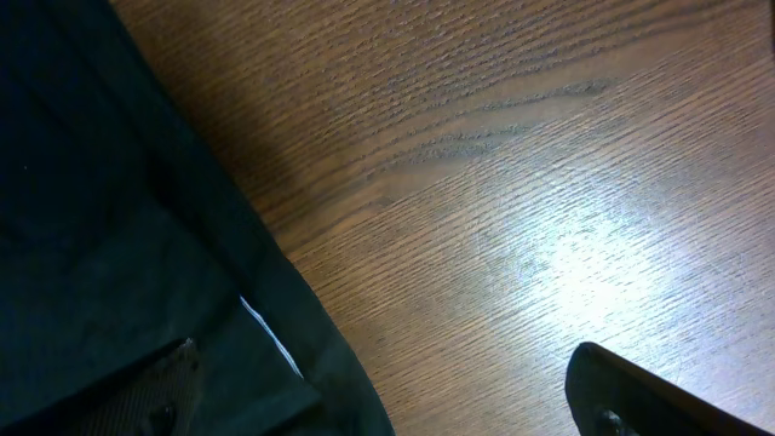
The separation between the fingertips and the black cloth @ (138, 247) measures 4.6 in.
